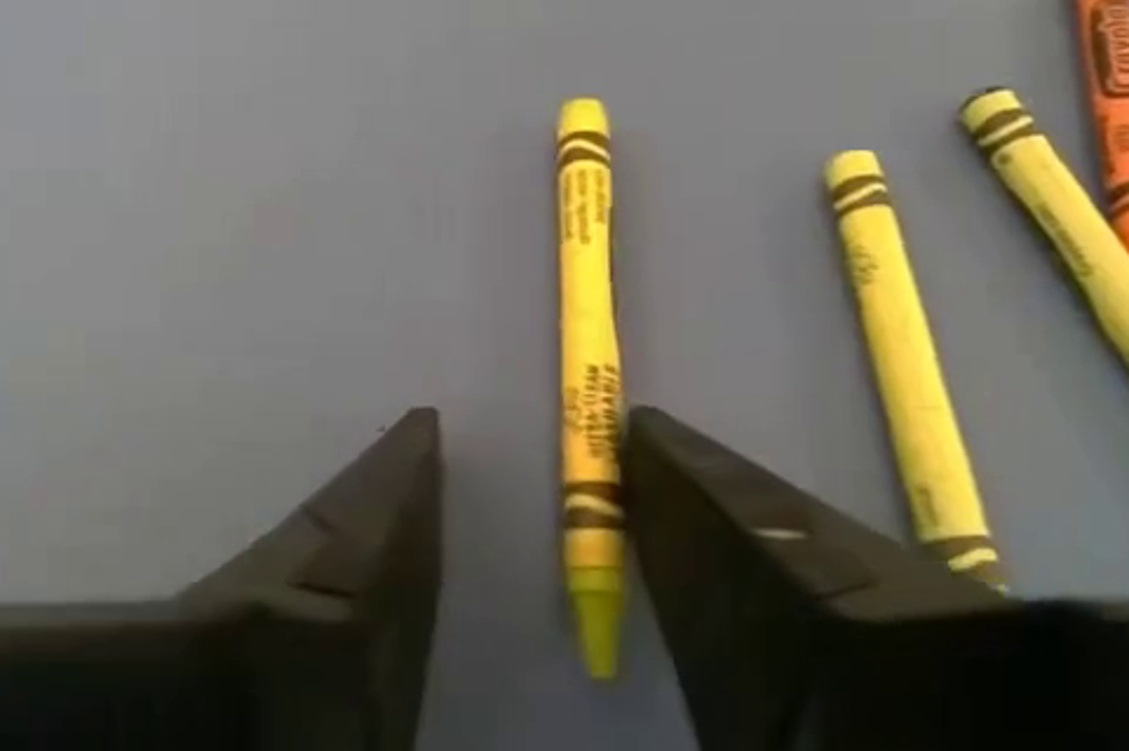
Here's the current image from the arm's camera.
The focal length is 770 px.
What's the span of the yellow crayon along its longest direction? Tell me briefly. Best guess, 0.090m.
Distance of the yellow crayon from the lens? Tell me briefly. Around 0.113m.
